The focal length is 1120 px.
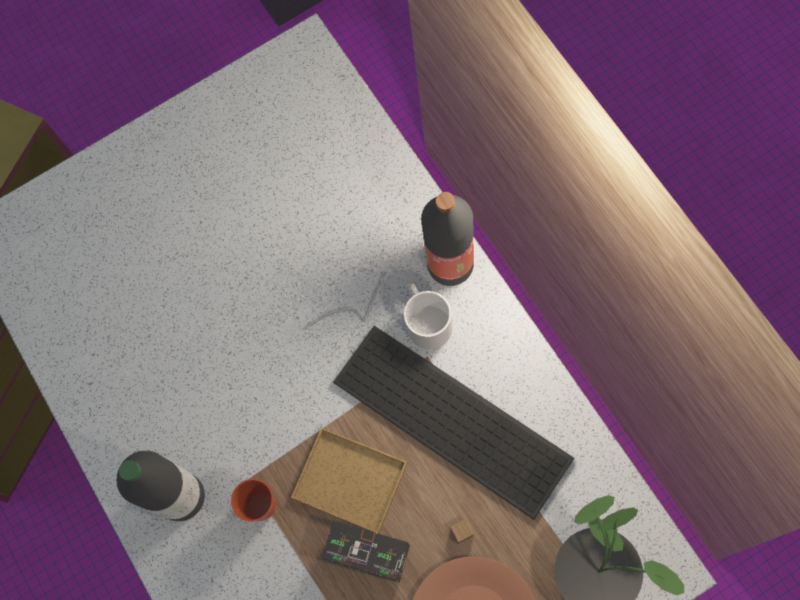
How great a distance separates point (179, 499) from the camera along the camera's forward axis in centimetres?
186.7

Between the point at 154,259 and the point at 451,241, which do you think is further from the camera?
the point at 154,259

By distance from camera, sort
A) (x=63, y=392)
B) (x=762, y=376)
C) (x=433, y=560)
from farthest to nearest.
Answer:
1. (x=63, y=392)
2. (x=433, y=560)
3. (x=762, y=376)

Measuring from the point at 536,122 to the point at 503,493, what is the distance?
698 mm

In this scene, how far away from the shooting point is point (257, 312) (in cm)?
210.8

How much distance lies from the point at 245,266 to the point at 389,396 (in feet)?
1.246

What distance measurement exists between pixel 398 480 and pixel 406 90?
62.33 inches

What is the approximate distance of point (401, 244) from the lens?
6.980 feet

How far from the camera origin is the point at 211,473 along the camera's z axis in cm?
202.3

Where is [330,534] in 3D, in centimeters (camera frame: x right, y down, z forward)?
(-11.8, 39.7, 190.4)

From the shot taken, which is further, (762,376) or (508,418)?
(508,418)

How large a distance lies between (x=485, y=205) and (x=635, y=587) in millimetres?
1334

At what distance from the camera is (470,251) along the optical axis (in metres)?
1.979

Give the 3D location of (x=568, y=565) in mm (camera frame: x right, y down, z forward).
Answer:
(271, 427, 1807)

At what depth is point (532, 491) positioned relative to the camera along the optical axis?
1955 mm

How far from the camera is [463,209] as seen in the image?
6.101ft

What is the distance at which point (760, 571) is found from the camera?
110.12 inches
